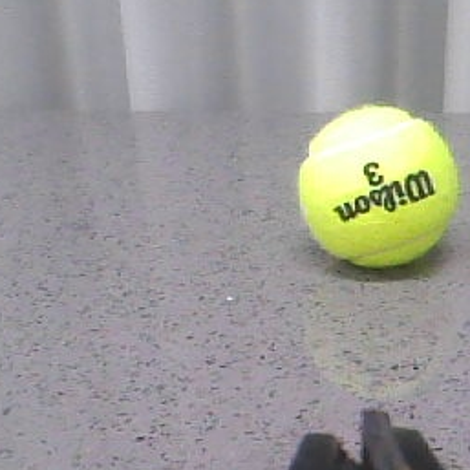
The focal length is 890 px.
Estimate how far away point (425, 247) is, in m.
0.38
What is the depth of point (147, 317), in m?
0.35
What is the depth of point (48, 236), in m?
0.44
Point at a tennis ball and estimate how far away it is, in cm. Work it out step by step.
Position in the image: (377, 176)
Endpoints: (341, 258), (412, 116)
Span in the image = √((412 - 341)² + (258 - 116)²) = 159 px
Real span ≈ 6.6 cm
Depth = focal length · real span / span in the image = 890 · 6.6 / 159 = 36.9 cm
